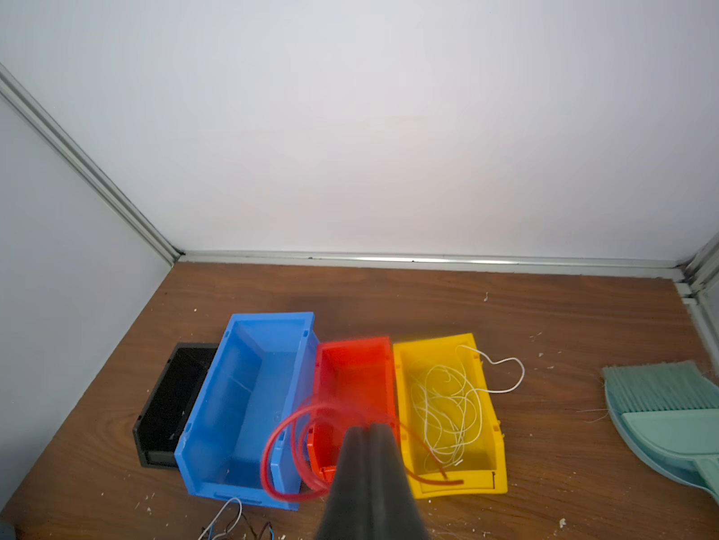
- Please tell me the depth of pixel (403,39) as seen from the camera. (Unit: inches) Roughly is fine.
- 15 inches
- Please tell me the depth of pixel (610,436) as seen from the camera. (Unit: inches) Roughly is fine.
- 16 inches
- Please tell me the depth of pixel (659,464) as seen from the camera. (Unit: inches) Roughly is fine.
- 15 inches
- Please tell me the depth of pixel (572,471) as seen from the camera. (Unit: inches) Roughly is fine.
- 16 inches
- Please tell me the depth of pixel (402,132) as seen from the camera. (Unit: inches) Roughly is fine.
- 18 inches
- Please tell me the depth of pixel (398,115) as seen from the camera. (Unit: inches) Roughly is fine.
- 18 inches
